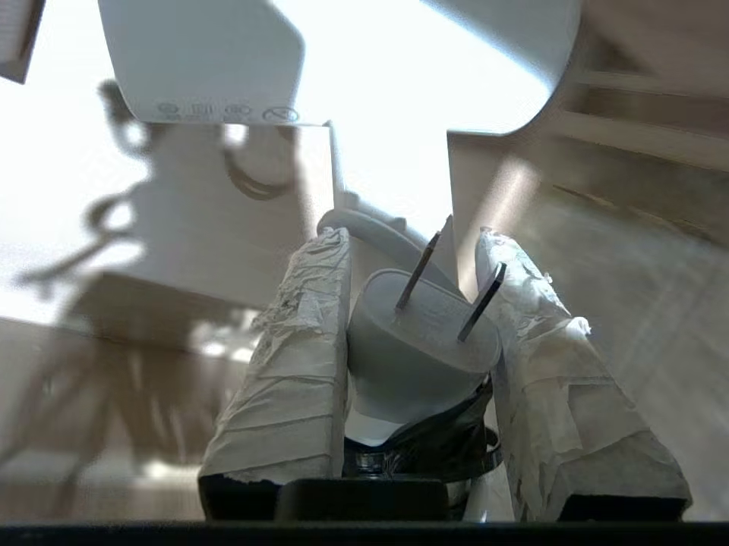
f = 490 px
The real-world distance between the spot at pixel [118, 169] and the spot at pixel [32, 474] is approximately 18 centimeters.
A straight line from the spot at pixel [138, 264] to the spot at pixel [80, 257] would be 4 centimeters long.
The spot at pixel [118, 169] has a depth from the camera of 31 centimeters.
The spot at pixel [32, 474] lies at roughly 25 centimeters from the camera.
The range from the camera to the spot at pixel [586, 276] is 34 centimeters.
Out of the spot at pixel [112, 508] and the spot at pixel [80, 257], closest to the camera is the spot at pixel [112, 508].
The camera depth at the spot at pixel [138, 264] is 34 centimeters.
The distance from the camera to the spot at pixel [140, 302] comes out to 35 centimeters.
